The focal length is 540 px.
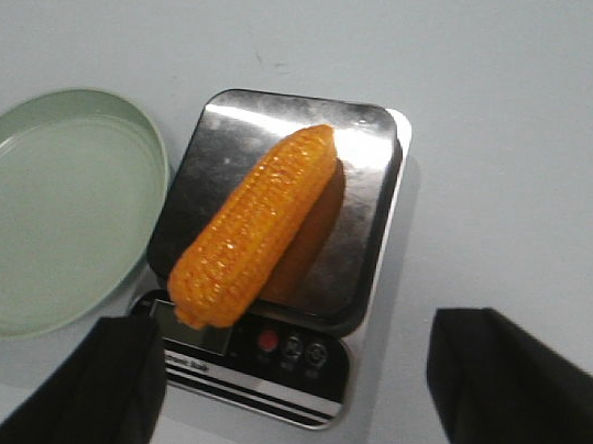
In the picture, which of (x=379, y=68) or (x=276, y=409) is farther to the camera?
(x=379, y=68)

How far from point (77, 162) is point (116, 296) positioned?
0.391 ft

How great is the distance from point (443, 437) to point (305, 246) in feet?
0.41

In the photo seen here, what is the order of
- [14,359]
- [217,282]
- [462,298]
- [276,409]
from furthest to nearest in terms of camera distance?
[14,359] > [462,298] > [276,409] > [217,282]

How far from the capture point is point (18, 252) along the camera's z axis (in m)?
0.39

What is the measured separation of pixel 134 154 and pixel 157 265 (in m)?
0.11

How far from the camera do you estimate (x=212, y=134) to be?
36.0 centimetres

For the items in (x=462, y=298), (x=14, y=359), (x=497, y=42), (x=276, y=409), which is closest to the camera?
(x=276, y=409)

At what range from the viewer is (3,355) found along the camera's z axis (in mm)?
369

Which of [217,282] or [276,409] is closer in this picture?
[217,282]

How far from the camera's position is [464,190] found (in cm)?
34.6

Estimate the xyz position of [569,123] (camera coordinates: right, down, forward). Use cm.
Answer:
(17.4, -6.3, 35.1)

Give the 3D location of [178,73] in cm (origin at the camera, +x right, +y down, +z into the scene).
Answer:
(-9.7, -12.3, 44.4)

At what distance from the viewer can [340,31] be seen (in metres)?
0.42

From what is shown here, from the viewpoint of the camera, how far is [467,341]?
10.1 centimetres

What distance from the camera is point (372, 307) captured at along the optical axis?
0.30 m

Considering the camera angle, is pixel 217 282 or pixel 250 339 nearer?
pixel 217 282

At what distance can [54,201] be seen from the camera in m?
0.40

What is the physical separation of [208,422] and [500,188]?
227 mm

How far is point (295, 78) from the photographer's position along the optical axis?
0.41 m

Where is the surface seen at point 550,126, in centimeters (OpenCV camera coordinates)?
(16.3, -6.1, 35.3)

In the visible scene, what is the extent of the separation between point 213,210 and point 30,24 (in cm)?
32.6

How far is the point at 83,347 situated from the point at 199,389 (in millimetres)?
223
